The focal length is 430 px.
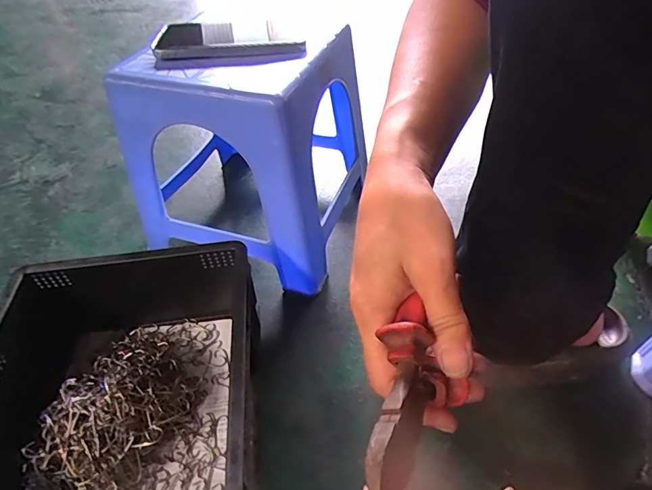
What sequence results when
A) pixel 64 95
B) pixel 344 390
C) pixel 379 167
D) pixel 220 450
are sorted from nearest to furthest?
pixel 379 167 → pixel 220 450 → pixel 344 390 → pixel 64 95

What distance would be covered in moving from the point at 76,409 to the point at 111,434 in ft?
0.13

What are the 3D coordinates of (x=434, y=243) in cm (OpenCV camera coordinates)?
(5.3, 0.0, 20.9)

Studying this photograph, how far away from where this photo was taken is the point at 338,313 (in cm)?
54.5

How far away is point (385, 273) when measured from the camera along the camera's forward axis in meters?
0.21

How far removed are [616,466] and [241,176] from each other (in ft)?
2.12

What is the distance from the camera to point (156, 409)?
1.330ft

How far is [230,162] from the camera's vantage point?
0.77 m

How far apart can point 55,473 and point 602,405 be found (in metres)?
0.52

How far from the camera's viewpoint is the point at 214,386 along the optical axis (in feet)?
1.55

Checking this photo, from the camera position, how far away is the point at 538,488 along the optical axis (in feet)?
1.28

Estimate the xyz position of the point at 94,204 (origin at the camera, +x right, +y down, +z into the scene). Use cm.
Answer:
(-38.9, -6.8, 71.9)

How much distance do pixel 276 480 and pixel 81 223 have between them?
20.18 inches

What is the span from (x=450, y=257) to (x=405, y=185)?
45 millimetres

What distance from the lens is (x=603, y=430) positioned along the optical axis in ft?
1.38

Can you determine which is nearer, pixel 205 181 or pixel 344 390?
pixel 344 390

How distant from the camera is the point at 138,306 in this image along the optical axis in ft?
1.75

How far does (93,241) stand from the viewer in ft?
2.11

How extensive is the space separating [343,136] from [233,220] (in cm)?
22.1

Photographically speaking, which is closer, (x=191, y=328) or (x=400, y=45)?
(x=400, y=45)

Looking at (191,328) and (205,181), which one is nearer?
(191,328)

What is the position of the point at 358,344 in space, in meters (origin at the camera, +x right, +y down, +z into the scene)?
(0.038, 0.118, 0.505)

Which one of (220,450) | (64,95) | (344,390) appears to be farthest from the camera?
(64,95)
